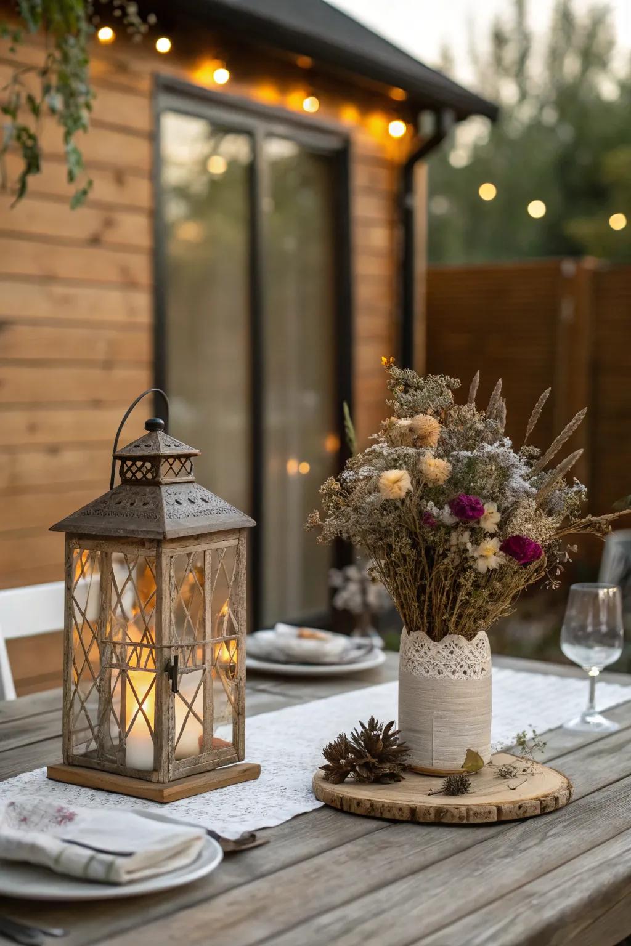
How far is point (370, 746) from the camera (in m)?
1.520
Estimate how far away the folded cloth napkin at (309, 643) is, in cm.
227.3
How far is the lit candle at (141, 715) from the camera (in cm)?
146.1
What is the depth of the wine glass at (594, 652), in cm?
187.3
